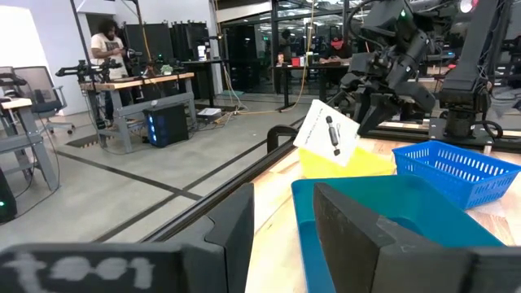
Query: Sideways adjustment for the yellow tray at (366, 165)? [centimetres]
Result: 18.7 cm to the right
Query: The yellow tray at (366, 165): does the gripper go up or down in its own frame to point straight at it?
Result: down
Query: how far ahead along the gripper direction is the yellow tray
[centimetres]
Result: 36.4 cm
